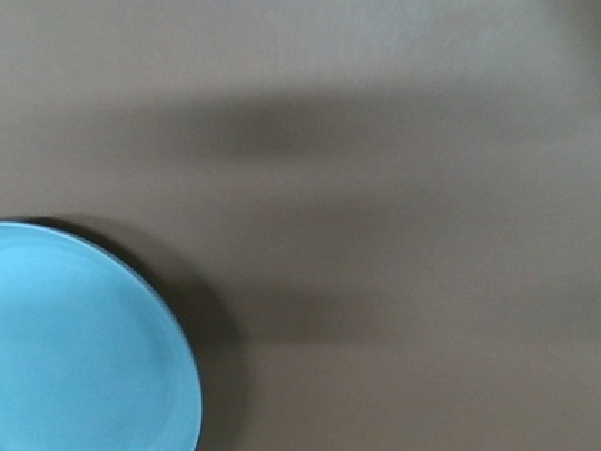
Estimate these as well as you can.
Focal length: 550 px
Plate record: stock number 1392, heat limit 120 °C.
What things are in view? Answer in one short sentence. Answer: A light blue round plate, partly out of view, lies on a plain brownish-grey surface.
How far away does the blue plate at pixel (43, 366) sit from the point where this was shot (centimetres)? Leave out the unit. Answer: 32.7
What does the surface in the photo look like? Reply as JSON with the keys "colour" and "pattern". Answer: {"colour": "brownish grey", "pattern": "plain"}
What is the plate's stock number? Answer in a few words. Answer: Stock number 1392
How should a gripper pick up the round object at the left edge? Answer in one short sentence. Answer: Grip it gently by its rim and keep it level as you lift.
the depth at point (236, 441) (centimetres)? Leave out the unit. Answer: 32.8
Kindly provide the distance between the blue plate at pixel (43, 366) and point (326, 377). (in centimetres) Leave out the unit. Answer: 17.6
